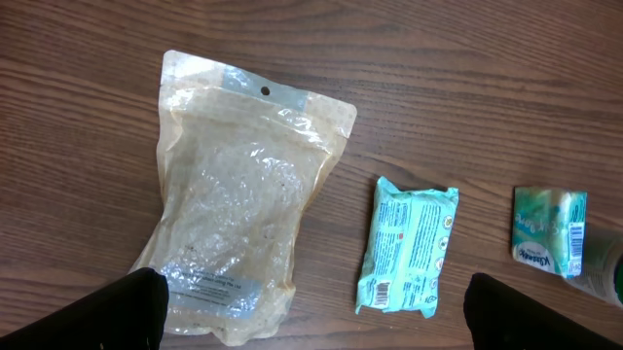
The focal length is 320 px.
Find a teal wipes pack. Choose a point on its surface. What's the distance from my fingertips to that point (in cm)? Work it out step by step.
Where the fingertips would meet: at (309, 287), depth: about 9.5 cm
Teal wipes pack: at (414, 213), depth: about 27.5 cm
Forward = object depth - fingertip depth = 27.5 - 9.5 = 18.0 cm
Right of the fingertips: about 9.0 cm
Down from the fingertips: about -0.1 cm
Straight-line distance = sqrt(forward^2 + right^2 + down^2) = sqrt(18.0^2 + 9.0^2 + (-0.1)^2) = 20.1 cm
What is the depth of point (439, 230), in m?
0.28
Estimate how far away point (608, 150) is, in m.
0.33
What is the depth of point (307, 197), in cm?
26.1
